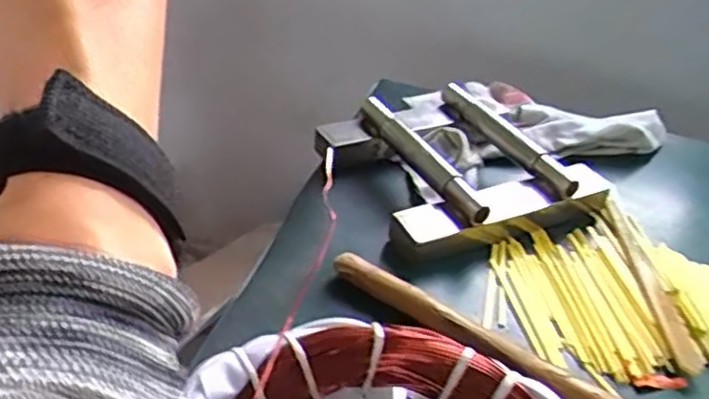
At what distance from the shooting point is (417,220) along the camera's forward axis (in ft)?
1.84

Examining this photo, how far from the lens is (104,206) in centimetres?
17.4

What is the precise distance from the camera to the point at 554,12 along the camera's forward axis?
31.21 inches

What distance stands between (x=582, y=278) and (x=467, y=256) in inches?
3.55

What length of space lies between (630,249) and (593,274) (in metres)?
0.05

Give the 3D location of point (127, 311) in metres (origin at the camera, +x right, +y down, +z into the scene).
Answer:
(-0.052, 0.026, 0.159)

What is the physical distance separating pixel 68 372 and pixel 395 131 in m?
0.48

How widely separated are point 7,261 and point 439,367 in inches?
5.02

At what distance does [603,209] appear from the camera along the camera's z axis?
615mm

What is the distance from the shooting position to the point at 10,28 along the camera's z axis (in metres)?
0.20

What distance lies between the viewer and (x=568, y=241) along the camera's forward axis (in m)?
0.58

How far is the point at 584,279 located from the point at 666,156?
289mm

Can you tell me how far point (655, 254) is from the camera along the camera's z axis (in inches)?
22.86

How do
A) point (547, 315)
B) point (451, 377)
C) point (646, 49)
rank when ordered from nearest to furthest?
point (451, 377), point (547, 315), point (646, 49)

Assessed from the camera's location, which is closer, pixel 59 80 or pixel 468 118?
pixel 59 80

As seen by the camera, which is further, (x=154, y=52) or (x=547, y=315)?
(x=547, y=315)

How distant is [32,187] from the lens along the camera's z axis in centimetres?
16.8

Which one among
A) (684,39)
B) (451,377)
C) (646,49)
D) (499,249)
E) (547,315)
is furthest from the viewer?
(646,49)

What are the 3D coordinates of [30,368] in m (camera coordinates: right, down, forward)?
(-0.063, 0.033, 0.135)

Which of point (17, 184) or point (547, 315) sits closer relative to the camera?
point (17, 184)

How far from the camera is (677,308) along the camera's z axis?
1.682ft

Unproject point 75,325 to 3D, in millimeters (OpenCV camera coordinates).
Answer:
(-60, 27, 148)
